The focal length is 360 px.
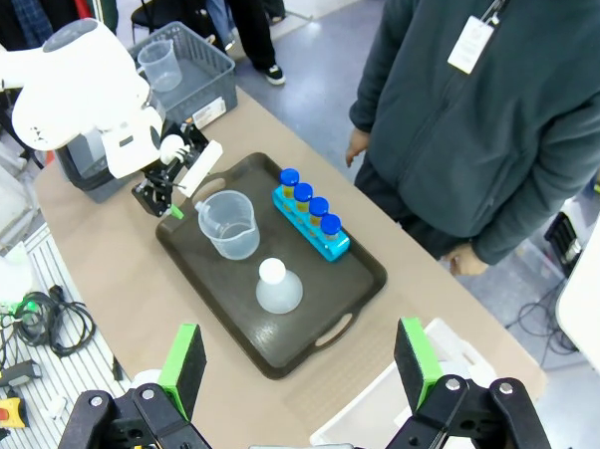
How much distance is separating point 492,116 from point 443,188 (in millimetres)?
184

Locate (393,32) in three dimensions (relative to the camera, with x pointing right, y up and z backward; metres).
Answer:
(0.179, 0.368, -0.612)

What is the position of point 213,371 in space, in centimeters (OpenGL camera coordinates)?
(-15.5, -26.6, -60.5)

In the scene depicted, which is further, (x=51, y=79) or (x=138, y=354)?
(x=138, y=354)

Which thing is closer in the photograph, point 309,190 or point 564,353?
point 309,190

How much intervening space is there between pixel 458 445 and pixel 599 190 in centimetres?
208.0

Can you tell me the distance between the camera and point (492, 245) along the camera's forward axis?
68.1cm

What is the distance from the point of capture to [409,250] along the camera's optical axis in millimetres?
687

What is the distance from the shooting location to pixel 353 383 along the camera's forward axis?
58.9cm

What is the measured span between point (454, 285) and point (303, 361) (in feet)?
1.06

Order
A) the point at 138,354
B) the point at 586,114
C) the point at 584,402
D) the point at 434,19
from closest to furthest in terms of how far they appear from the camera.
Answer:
the point at 586,114
the point at 434,19
the point at 138,354
the point at 584,402

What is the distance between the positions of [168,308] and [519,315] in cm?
155.3

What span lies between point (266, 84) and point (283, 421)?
2.00 meters

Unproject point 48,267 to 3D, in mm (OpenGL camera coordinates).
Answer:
(-700, -119, -834)

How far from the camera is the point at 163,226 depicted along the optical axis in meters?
0.70

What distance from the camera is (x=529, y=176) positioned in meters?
0.55

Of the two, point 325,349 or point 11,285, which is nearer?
point 325,349

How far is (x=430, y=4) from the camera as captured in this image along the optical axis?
46.9cm

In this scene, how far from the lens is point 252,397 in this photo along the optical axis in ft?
1.92

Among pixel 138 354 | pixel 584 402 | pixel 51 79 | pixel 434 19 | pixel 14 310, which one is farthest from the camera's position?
pixel 584 402

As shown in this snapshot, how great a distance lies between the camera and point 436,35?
0.49 meters

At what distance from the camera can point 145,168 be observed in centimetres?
44.8

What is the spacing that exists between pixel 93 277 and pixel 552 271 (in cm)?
182.1
